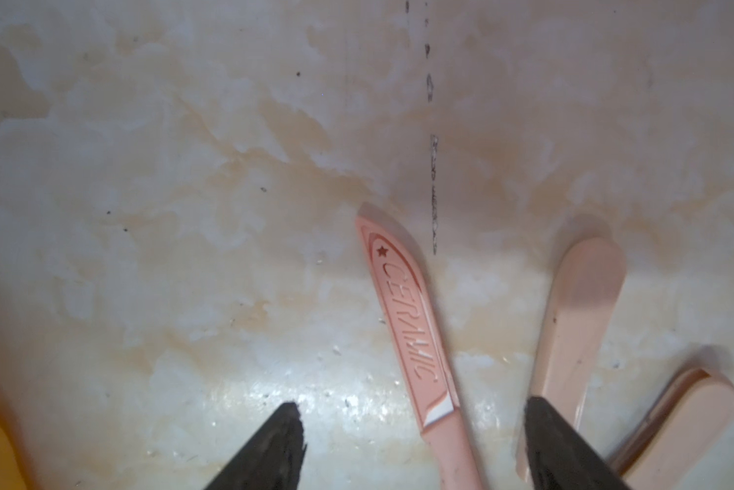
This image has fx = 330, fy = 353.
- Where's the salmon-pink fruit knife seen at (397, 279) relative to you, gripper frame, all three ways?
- 0.4 centimeters left / 1.5 centimeters up / 5.1 centimeters forward
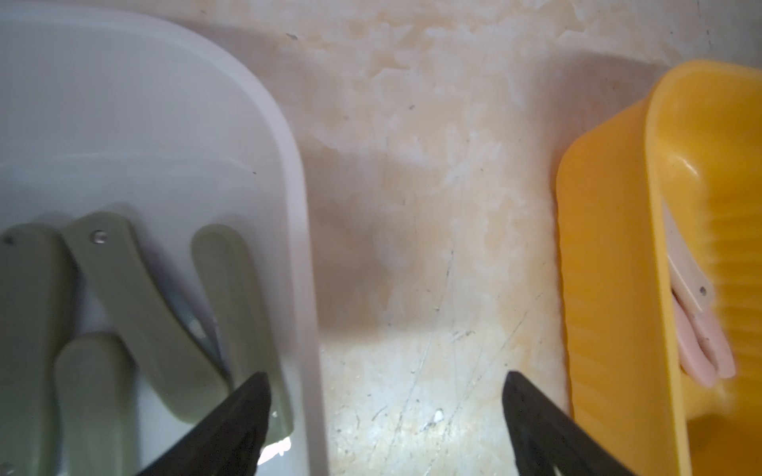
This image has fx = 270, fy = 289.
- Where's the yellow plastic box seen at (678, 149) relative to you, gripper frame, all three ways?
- 22.7 centimeters right / 5.0 centimeters up / 14.8 centimeters forward
